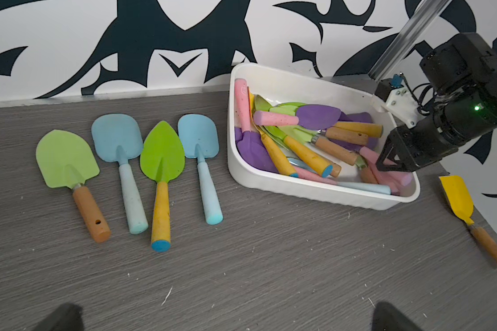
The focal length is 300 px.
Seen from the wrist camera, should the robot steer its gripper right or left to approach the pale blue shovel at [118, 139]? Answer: Left.
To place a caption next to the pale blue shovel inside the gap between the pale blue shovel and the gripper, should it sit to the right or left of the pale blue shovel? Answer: Right.
